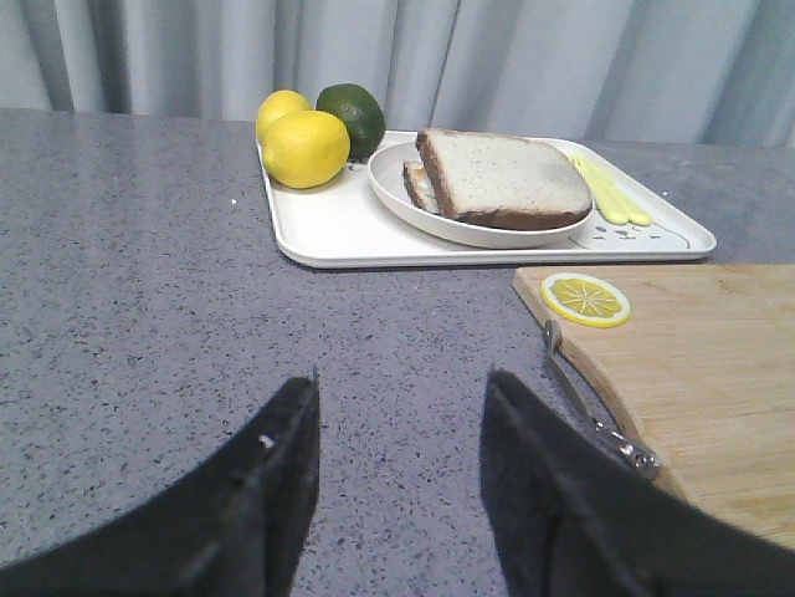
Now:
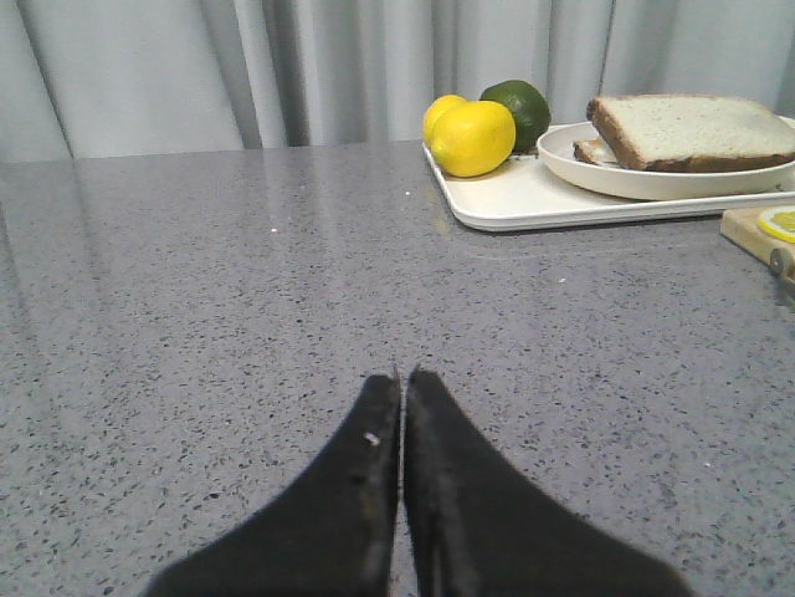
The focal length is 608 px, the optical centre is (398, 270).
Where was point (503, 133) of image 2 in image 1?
[336, 151]
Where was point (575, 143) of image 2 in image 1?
[405, 164]
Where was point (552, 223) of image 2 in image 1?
[370, 264]
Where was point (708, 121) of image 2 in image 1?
[519, 168]
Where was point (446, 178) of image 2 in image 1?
[276, 189]
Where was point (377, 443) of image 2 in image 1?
on the gripper
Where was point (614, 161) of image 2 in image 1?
[434, 197]
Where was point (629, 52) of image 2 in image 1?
[466, 64]
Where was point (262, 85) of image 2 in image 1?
[75, 40]
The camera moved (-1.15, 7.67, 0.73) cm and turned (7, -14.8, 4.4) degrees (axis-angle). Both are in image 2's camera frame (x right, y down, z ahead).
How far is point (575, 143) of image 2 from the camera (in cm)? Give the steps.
Same point in image 1: (405, 164)
Lens distortion: small
Without the rotation = (405, 164) rotated by (-7, 14.8, -4.4) degrees = (559, 231)
Shift in y = 231 - 143 = 88 px
Pixels from centre = 231 - 270 = -39 px
Depth = (focal length · move down - pixels from centre · move ahead) / shift = (608 · 7.67 - (-39) · 0.73) / 88 = (4663.36 - (-28.47)) / 88 = 4691.83 / 88 = 53.3 cm
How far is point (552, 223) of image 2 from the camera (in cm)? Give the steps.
Same point in image 1: (370, 264)
Lens distortion: small
Without the rotation = (370, 264) rotated by (-7, 14.8, -4.4) degrees = (532, 336)
Shift in y = 336 - 223 = 113 px
Pixels from centre = 336 - 270 = 66 px
Depth = (focal length · move down - pixels from centre · move ahead) / shift = (608 · 7.67 - 66 · 0.73) / 113 = (4663.36 - 48.18) / 113 = 4615.18 / 113 = 40.8 cm
